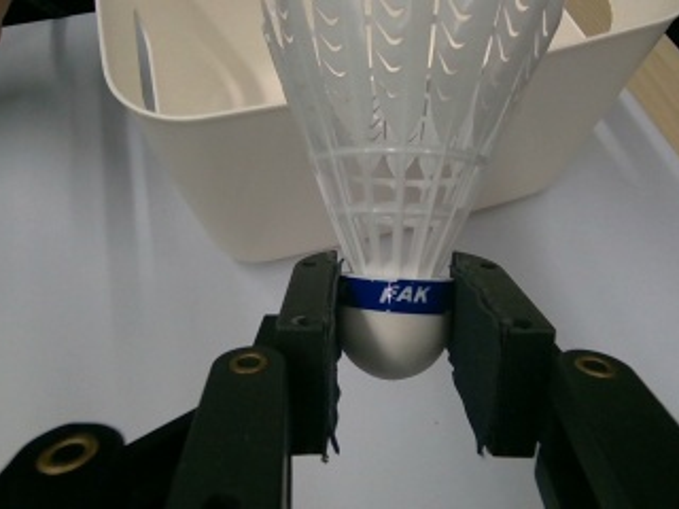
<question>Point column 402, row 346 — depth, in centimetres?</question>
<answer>7.8 centimetres</answer>
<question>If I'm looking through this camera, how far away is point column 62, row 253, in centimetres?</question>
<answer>31.1 centimetres</answer>
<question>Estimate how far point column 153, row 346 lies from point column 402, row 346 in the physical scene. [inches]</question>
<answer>9.5 inches</answer>
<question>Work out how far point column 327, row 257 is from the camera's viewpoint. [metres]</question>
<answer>0.099 metres</answer>
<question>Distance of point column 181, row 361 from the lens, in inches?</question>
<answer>11.0 inches</answer>
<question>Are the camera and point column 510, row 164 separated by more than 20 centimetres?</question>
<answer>yes</answer>
